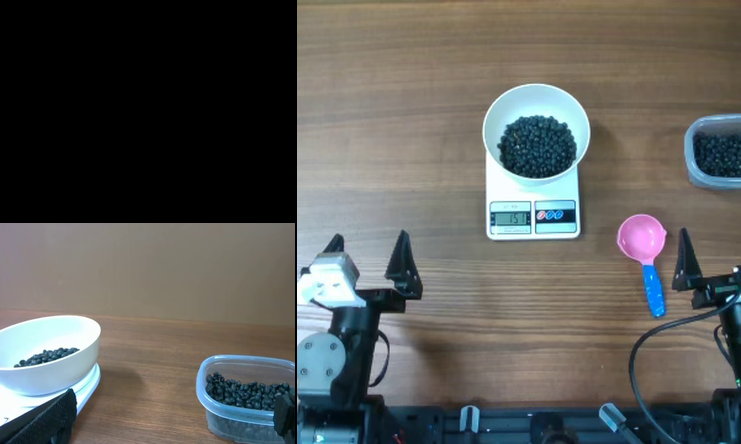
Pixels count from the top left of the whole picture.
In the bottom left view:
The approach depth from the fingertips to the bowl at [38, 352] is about 10.0 inches.
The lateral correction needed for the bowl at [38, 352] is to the left.
